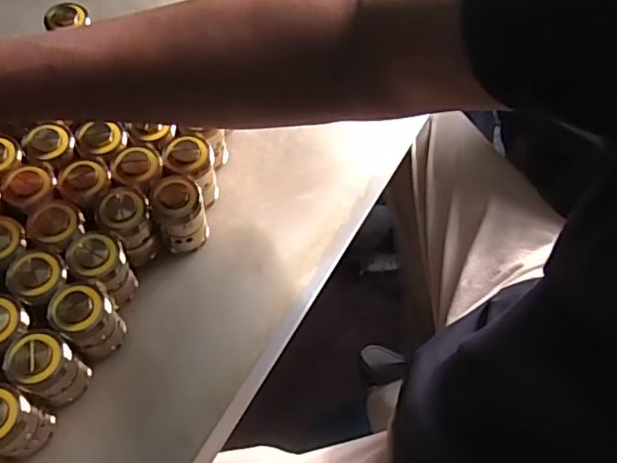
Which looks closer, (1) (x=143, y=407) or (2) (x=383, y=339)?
(1) (x=143, y=407)

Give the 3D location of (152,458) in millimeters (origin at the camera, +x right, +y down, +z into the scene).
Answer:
(-108, 156, 380)

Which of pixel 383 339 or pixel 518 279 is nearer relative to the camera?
pixel 518 279

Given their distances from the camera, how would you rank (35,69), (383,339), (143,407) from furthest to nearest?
(383,339), (143,407), (35,69)

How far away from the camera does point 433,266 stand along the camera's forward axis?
0.665 m

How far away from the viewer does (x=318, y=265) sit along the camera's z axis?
0.463 metres

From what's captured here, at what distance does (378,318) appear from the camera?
1.281 m

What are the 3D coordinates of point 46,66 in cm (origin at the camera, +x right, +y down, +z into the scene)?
(-15.3, -9.6, 31.9)

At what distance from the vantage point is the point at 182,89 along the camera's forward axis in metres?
0.348

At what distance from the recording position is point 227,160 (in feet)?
1.658

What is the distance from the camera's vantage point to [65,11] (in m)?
0.477

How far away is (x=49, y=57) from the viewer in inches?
12.52

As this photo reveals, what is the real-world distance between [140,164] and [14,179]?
8.9cm

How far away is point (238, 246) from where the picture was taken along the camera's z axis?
1.511 feet

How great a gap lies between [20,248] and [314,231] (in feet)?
0.752

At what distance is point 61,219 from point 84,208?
1.9 centimetres

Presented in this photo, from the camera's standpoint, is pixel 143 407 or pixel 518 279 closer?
pixel 143 407

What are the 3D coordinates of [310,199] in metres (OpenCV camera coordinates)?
(0.002, -0.028, 0.487)

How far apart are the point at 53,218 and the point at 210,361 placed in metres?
0.154

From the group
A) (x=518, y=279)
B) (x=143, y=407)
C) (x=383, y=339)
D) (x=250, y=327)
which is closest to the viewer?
(x=143, y=407)

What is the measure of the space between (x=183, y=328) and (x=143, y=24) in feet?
0.722

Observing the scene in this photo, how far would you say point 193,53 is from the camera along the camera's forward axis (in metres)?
0.334

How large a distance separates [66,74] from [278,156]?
0.211 metres
